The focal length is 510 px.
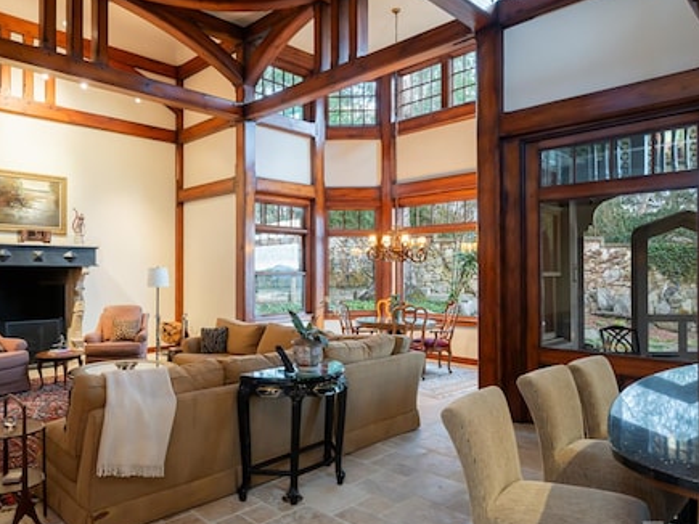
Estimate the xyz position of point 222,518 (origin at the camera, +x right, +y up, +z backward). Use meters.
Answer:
(-0.74, -1.49, -2.84)

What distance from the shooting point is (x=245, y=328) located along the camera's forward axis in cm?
607

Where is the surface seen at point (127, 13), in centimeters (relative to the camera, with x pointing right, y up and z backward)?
(-330, 368, -724)

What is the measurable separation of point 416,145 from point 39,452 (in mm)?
7071

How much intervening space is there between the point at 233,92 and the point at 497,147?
4852 millimetres

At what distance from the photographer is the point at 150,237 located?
27.9 feet

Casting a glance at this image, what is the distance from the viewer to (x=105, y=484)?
2.55m

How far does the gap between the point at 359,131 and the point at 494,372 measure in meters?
5.61

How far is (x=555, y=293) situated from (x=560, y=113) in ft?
5.09

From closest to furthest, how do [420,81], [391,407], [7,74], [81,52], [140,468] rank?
[140,468] → [391,407] → [81,52] → [7,74] → [420,81]

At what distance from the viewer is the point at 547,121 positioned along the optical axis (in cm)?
457

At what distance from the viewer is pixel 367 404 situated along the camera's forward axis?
4.18 meters

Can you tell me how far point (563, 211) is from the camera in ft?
15.4

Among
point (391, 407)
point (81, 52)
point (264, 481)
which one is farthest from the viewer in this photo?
point (81, 52)

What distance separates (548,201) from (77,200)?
6.72m

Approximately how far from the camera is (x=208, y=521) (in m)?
2.79

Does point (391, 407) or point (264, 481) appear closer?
point (264, 481)

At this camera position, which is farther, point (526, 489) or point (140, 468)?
point (140, 468)

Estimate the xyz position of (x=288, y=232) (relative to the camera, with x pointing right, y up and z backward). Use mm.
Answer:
(-1063, 498, -8516)

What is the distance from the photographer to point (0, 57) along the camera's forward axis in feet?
16.5

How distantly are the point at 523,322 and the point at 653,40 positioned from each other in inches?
95.2

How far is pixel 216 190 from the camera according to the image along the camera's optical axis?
8124 mm

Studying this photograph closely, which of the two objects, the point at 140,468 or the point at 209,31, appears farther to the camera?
the point at 209,31
